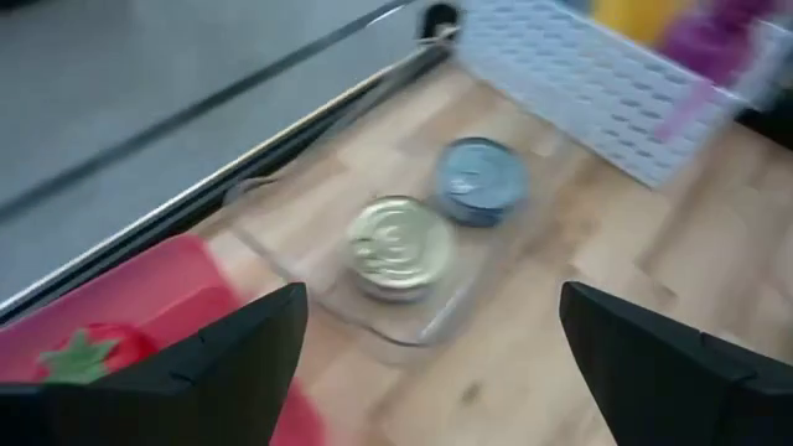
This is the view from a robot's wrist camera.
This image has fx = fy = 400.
### Ignoring left-right and up-down, how far ahead of the fingers along the gripper's axis is the strawberry located at column 76, row 357? (Unit: inches) Return JSON.
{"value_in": 4.2}

### Up or down, going by the wrist camera, to point the end effector at the strawberry located at column 76, row 357? Return JSON.
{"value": "down"}

### I'm aiming for the strawberry located at column 76, row 357: left or right from here? Return JSON.
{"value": "left"}

